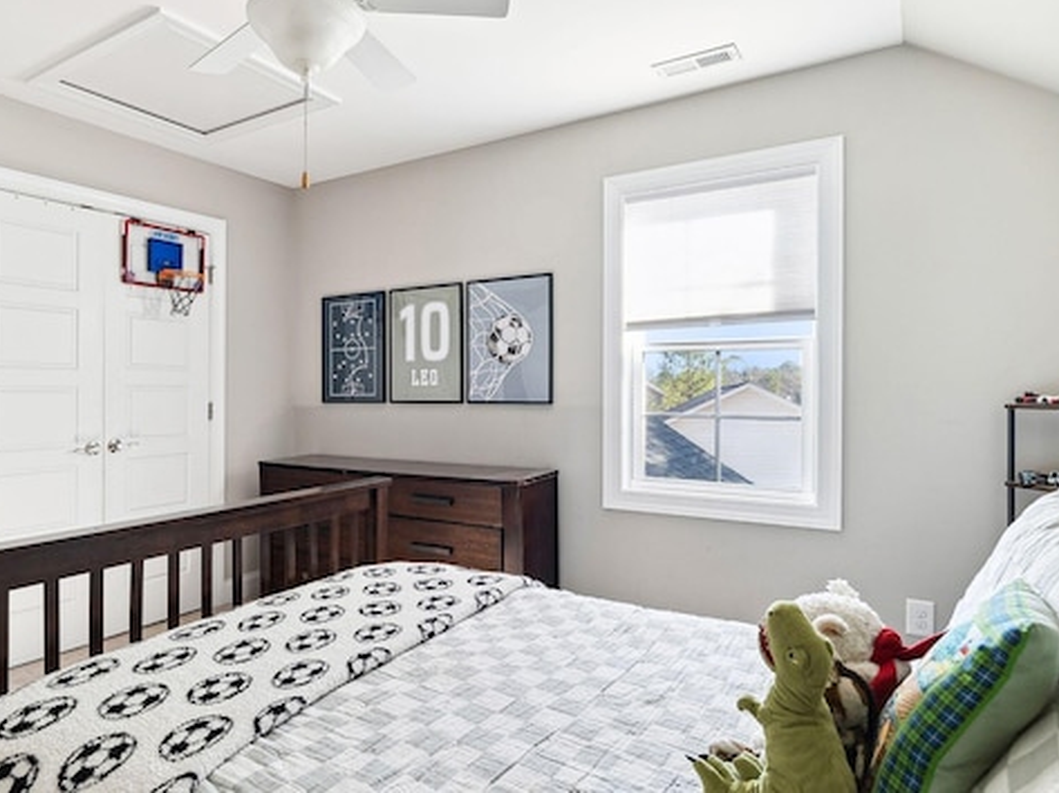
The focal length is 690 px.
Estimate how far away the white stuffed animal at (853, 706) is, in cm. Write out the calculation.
Endpoints: (940, 633), (860, 775)
Real size ≈ 23.2 cm
Size in the image = sqrt((940 - 860)^2 + (775 - 633)^2) = 163 px
Depth = focal length * real size / size in the image = 690 * 23.2 / 163 = 98.2 cm
